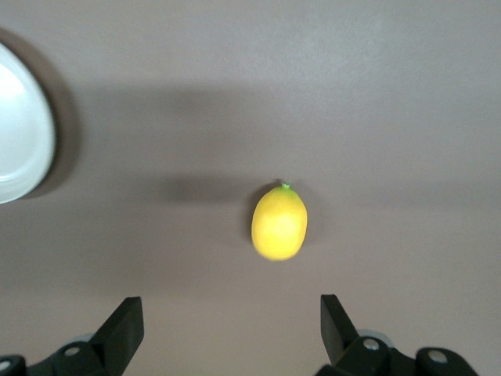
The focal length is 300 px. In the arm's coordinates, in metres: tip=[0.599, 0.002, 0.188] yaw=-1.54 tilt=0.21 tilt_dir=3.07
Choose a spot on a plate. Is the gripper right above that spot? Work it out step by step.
Plate: at (27, 121)
Going straight down, the gripper lands at: (244, 189)
Error right in the image ≈ -0.218 m
Error up in the image ≈ 0.078 m
Image right, in the arm's axes = (cos(yaw), sin(yaw)) = (cos(-1.54), sin(-1.54)) = (0.031, -1.000)
Image up, in the arm's axes = (-sin(yaw), cos(yaw)) = (1.000, 0.031)
Move = error right · image right + error up · image up = -0.218 · (0.031, -1.000) + 0.078 · (1.000, 0.031) = (0.071, 0.220) m
Target = tip + move = (0.599, 0.002) + (0.071, 0.220) = (0.670, 0.222) m
Length of the move = √(0.071² + 0.220²) = 0.231 m
Lined up (within 0.02 m)? 0.231 ≥ 0.02, so no
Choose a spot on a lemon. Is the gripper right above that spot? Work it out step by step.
Lemon: at (280, 215)
Going straight down, the gripper lands at: (244, 189)
Error right in the image ≈ 0.036 m
Error up in the image ≈ -0.009 m
Image right, in the arm's axes = (cos(yaw), sin(yaw)) = (cos(-1.54), sin(-1.54)) = (0.031, -1.000)
Image up, in the arm's axes = (-sin(yaw), cos(yaw)) = (1.000, 0.031)
Move = error right · image right + error up · image up = 0.036 · (0.031, -1.000) + (-0.009) · (1.000, 0.031) = (-0.008, -0.036) m
Target = tip + move = (0.599, 0.002) + (-0.008, -0.036) = (0.591, -0.034) m
Length of the move = √((-0.008)² + (-0.036)²) = 0.037 m
Lined up (within 0.02 m)? 0.037 ≥ 0.02, so no
